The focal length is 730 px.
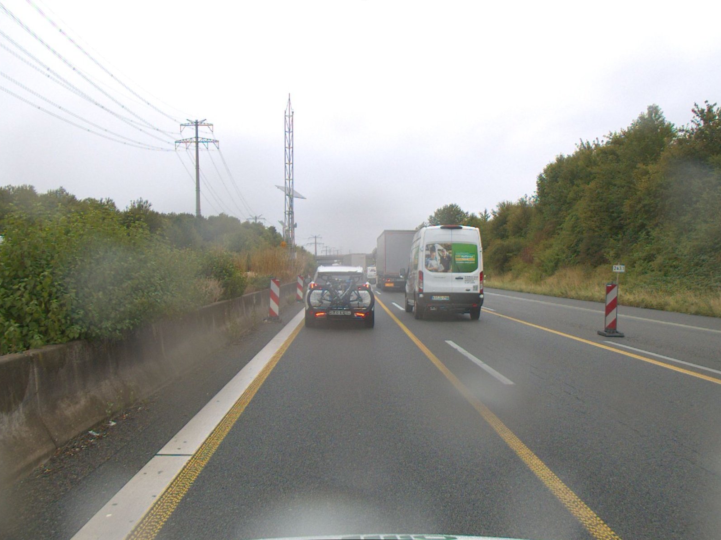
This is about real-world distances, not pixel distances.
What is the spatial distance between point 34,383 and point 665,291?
30991mm

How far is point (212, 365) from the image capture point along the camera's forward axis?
11396 millimetres

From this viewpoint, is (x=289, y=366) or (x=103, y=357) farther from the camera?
(x=289, y=366)

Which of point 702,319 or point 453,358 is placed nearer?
point 453,358

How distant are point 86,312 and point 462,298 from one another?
50.6ft

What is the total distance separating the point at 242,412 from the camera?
25.3 ft

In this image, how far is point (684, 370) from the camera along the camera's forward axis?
36.7ft

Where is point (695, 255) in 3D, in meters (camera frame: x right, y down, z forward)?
(16.04, -0.67, 34.85)

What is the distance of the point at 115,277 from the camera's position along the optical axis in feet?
24.7

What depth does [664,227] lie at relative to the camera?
134 ft

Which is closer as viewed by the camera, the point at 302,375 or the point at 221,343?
the point at 302,375

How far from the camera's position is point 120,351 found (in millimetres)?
8038

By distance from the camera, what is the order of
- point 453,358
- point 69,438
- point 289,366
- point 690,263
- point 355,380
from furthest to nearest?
1. point 690,263
2. point 453,358
3. point 289,366
4. point 355,380
5. point 69,438

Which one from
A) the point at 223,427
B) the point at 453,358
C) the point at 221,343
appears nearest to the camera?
the point at 223,427

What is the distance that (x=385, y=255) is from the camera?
156ft

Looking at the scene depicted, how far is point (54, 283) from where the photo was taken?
6.78 m

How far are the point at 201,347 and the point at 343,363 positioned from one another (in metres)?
2.35

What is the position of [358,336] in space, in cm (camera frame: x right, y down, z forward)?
(-4, 145, 1652)

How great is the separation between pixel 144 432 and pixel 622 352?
9.71 metres

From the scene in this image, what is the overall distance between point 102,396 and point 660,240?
36.7m

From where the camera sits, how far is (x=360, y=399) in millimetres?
8602

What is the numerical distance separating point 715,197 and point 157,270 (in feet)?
118

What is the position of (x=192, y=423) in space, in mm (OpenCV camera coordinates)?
(-1650, 1437, 7134)
